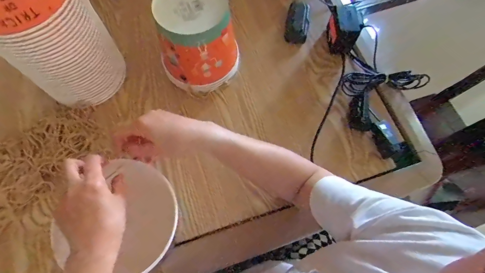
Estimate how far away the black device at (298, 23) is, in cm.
65.0
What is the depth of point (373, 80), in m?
0.578
